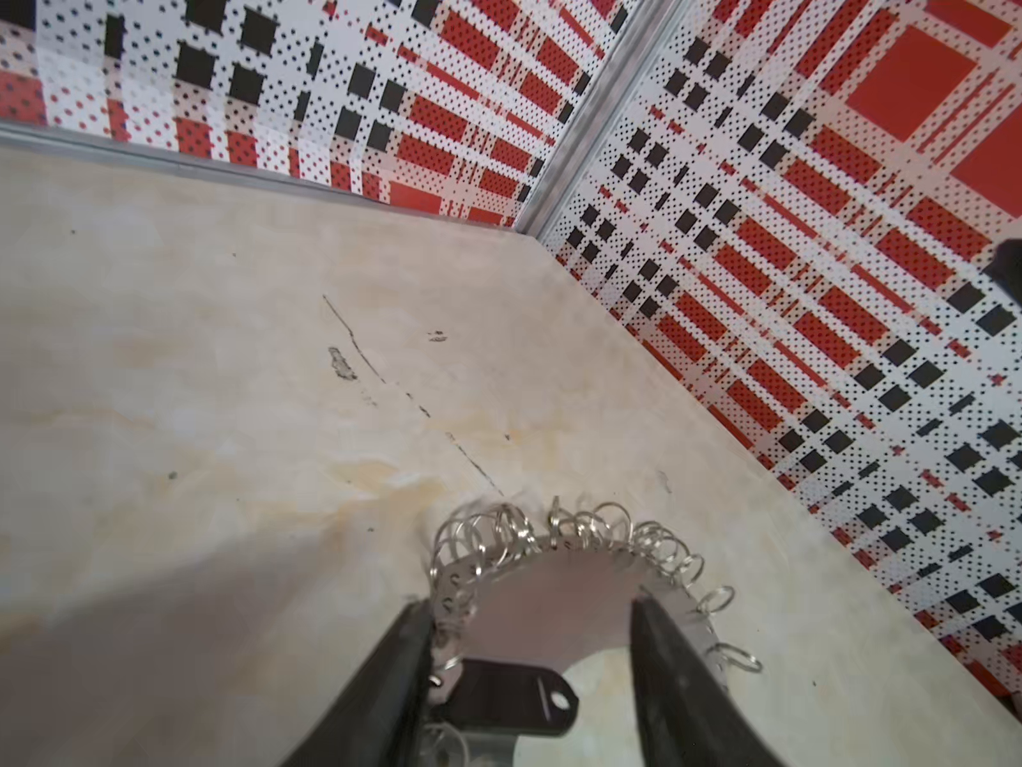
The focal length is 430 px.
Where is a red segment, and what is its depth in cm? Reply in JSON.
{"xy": [920, 70], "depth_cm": 40.3}
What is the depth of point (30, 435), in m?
0.127
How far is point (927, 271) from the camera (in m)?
0.425
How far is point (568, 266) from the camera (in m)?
0.620
